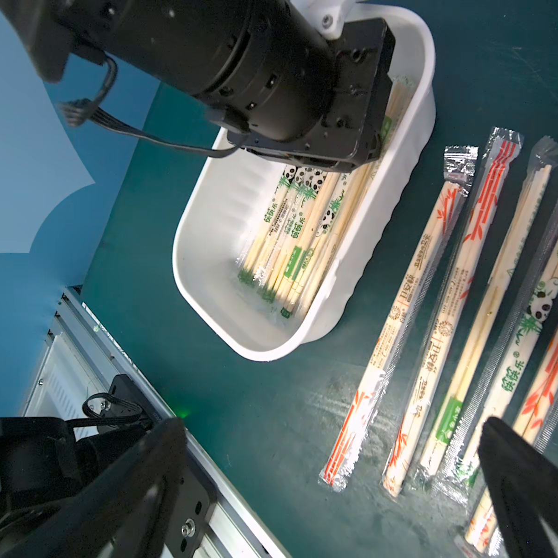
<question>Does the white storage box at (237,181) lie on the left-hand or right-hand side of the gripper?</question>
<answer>Left</answer>
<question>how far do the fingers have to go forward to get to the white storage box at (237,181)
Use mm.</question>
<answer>254 mm</answer>
